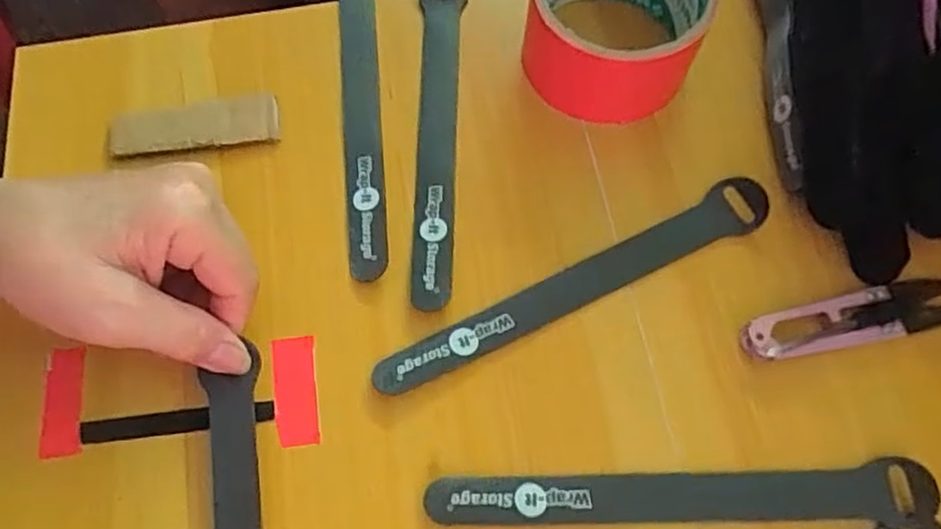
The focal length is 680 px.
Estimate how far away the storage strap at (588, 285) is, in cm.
31.1
